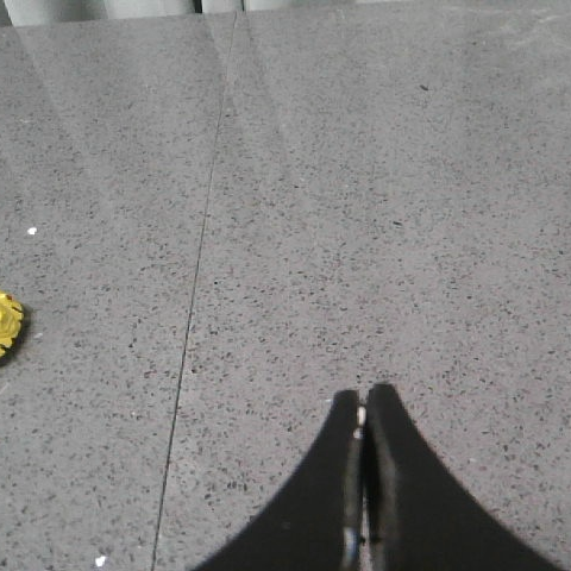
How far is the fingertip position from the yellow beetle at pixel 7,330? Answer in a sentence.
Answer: The straight-line distance between the gripper tips and the yellow beetle at pixel 7,330 is 264 millimetres.
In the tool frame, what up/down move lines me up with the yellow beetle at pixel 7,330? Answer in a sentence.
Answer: The up/down move of the end effector in its own frame that lines it up with the yellow beetle at pixel 7,330 is 64 millimetres down.
